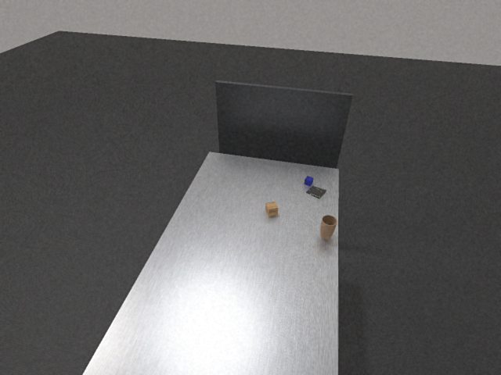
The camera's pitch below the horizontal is 40 deg.
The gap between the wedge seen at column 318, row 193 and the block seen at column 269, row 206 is 156 mm.
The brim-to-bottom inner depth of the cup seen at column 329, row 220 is 71 mm.
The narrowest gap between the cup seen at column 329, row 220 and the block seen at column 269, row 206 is 160 mm.
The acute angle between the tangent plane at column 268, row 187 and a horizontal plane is 0 deg.
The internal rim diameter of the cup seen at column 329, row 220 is 45 mm.
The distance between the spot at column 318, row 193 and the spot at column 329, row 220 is 196 mm.
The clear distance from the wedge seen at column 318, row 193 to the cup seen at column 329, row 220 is 164 mm.
